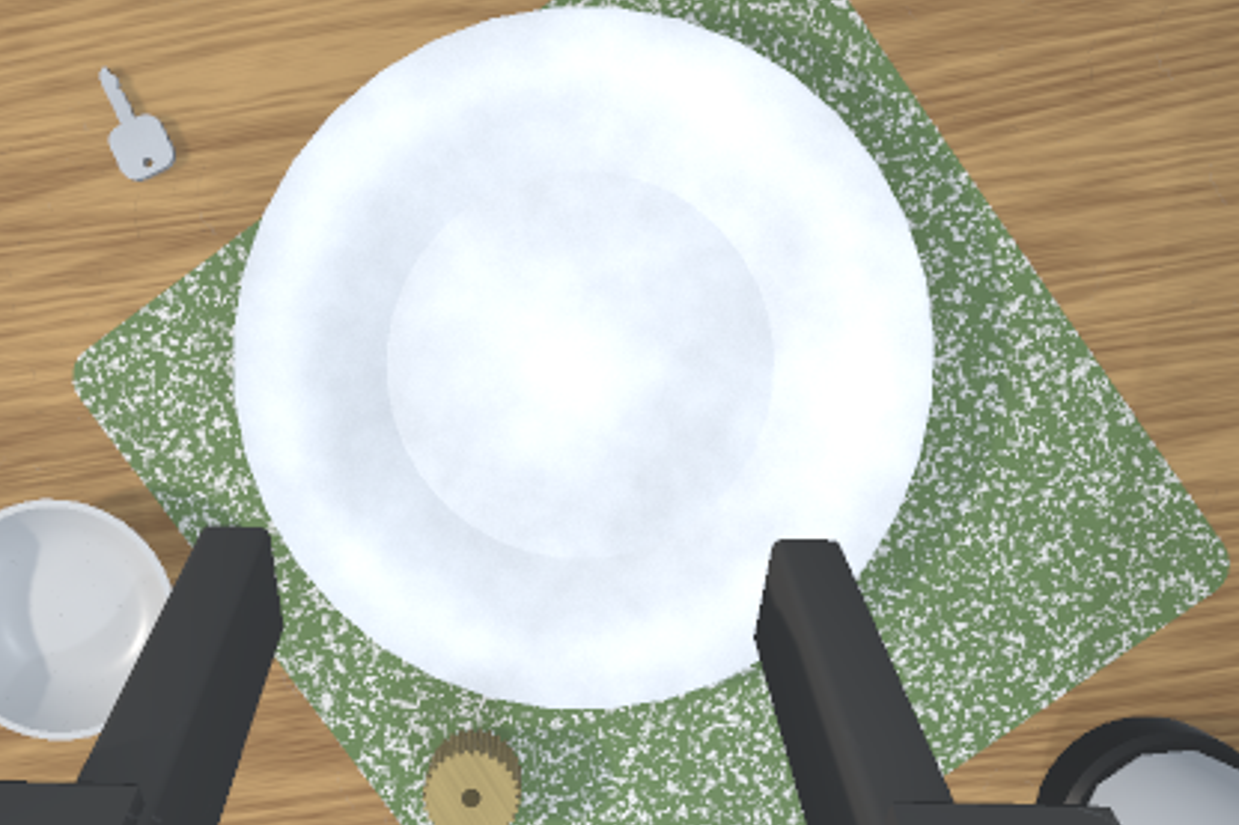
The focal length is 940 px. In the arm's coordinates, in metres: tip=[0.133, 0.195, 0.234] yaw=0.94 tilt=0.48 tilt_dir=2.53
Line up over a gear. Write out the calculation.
Gear: pixel (472, 787)
Where the gripper would land: (532, 435)
Gap right in the picture ≈ -0.021 m
Gap up in the picture ≈ -0.138 m
Picture right, in the arm's axes = (cos(yaw), sin(yaw)) = (cos(0.94), sin(0.94)) = (0.590, 0.808)
Picture up, in the arm's axes = (-sin(yaw), cos(yaw)) = (-0.808, 0.590)
Move = gap right × picture right + gap up × picture up = -0.021 × (0.590, 0.808) + (-0.138) × (-0.808, 0.590) = (0.099, -0.098) m
Goal = tip + move = (0.133, 0.195) + (0.099, -0.098) = (0.232, 0.097) m
Length of the move = √(0.099² + (-0.098)²) = 0.139 m
Lined up before the move (within 0.02 m)? 0.139 ≥ 0.02, so no
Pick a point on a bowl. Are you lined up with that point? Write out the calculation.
Bowl: pixel (49, 615)
Where the gripper would land: (532, 435)
Gap right in the picture ≈ -0.198 m
Gap up in the picture ≈ -0.078 m
Picture right, in the arm's axes = (cos(yaw), sin(yaw)) = (cos(0.94), sin(0.94)) = (0.590, 0.808)
Picture up, in the arm's axes = (-sin(yaw), cos(yaw)) = (-0.808, 0.590)
Move = gap right × picture right + gap up × picture up = -0.198 × (0.590, 0.808) + (-0.078) × (-0.808, 0.590) = (-0.054, -0.206) m
Goal = tip + move = (0.133, 0.195) + (-0.054, -0.206) = (0.079, -0.011) m
Length of the move = √((-0.054)² + (-0.206)²) = 0.213 m
Lined up (within 0.02 m)? 0.213 ≥ 0.02, so no
